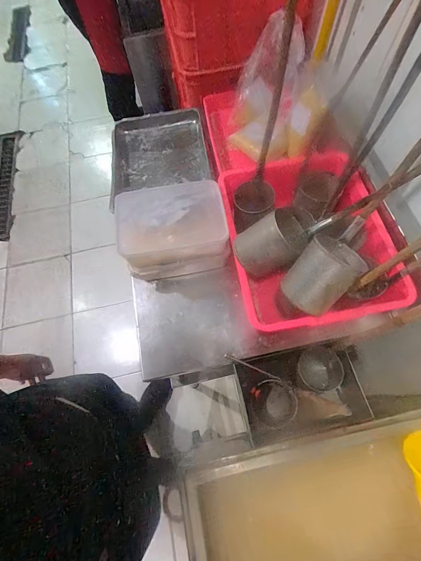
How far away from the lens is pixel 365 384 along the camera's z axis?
76.3cm

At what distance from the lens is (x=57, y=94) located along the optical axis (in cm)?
218.4

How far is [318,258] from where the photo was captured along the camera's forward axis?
46.9cm

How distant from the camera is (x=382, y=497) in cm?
59.3

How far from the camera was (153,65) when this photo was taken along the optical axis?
152.3 cm

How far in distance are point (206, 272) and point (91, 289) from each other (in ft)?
4.142

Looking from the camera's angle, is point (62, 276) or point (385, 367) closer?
point (385, 367)

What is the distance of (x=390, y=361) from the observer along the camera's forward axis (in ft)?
2.392

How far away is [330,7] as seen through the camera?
705mm

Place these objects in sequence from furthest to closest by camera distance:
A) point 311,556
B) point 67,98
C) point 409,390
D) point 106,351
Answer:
point 67,98 → point 106,351 → point 409,390 → point 311,556

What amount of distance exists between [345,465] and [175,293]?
1.879 feet

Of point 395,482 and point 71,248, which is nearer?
point 395,482

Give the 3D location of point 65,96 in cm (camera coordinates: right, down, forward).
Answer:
(-114.0, -144.9, 219.5)

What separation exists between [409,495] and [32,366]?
872mm

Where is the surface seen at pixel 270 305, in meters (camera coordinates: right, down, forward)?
(0.142, 0.059, 0.659)

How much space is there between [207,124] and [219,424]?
1287mm

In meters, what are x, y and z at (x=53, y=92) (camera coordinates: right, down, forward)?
(-1.208, -1.443, 2.146)

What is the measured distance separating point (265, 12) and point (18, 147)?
1929mm

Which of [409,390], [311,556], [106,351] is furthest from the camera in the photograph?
[106,351]

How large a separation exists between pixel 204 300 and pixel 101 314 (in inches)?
46.52

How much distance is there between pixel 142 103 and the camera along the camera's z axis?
6.441 feet

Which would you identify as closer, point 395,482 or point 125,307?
point 395,482

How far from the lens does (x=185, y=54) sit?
83.9cm
